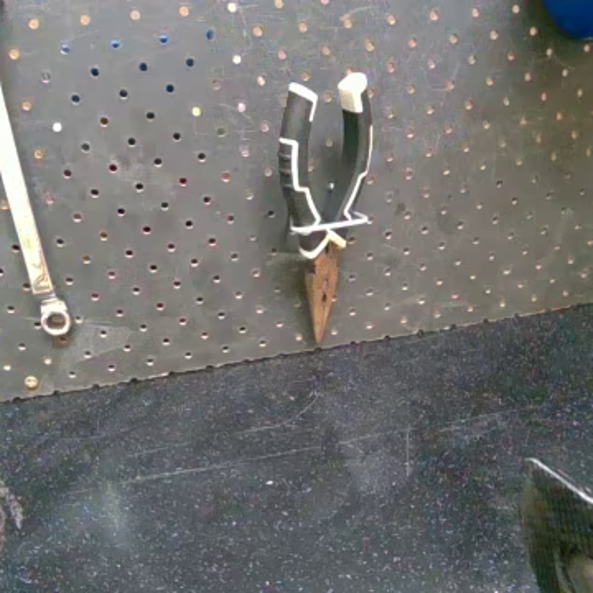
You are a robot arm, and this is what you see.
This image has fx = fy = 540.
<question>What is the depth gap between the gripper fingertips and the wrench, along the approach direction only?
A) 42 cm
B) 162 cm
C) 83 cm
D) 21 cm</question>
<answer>D) 21 cm</answer>
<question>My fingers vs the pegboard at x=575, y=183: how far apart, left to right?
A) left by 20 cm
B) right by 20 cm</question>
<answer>B) right by 20 cm</answer>
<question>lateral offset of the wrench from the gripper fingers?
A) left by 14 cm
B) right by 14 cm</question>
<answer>A) left by 14 cm</answer>
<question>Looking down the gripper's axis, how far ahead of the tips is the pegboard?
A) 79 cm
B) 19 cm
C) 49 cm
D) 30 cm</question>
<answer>D) 30 cm</answer>
